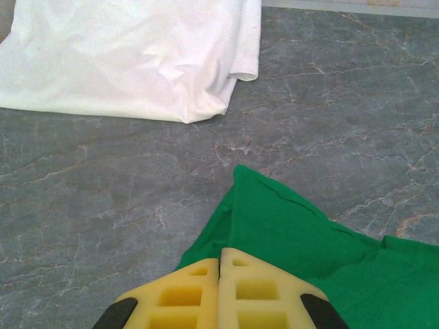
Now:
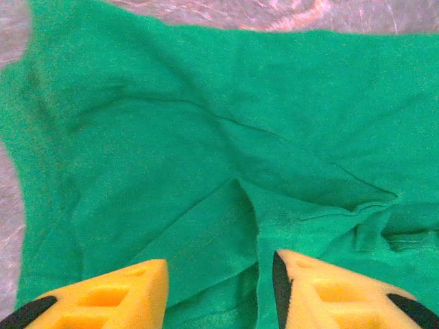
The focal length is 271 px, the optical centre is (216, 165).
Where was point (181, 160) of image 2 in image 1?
out of view
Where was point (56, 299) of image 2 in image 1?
on the gripper
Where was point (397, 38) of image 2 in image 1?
out of view
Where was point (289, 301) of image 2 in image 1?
on the gripper
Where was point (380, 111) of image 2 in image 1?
out of view
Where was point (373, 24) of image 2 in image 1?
out of view
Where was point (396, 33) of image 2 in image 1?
out of view
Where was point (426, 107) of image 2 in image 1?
out of view
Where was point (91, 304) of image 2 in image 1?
on the gripper
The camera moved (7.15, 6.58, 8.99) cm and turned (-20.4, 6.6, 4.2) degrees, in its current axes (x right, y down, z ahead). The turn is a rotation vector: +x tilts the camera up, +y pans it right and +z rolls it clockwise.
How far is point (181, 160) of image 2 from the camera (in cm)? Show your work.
Match in image 1: out of view, so can't triangulate
Estimated depth: about 16.5 cm
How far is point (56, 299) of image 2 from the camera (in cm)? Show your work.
Match in image 1: it moves with the camera, so can't triangulate
Estimated depth: about 6.4 cm
